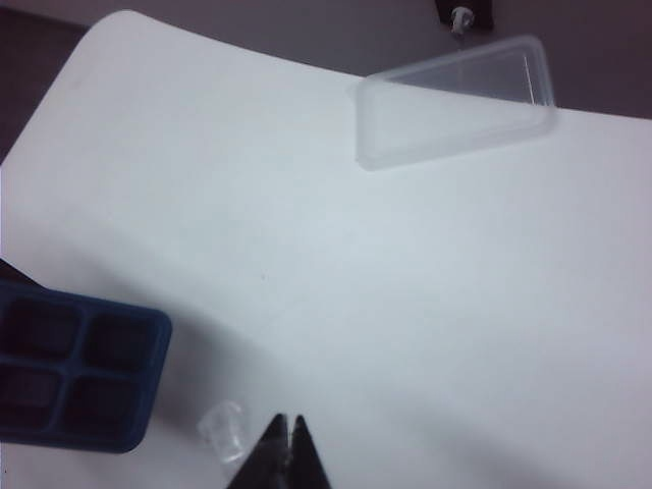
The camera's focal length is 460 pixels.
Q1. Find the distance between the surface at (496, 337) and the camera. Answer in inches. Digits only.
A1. 9.6

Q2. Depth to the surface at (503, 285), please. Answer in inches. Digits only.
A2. 9.8

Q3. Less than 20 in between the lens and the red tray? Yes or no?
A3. No red tray in this image

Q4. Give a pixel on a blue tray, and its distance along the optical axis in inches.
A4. (76, 368), 8.9 in

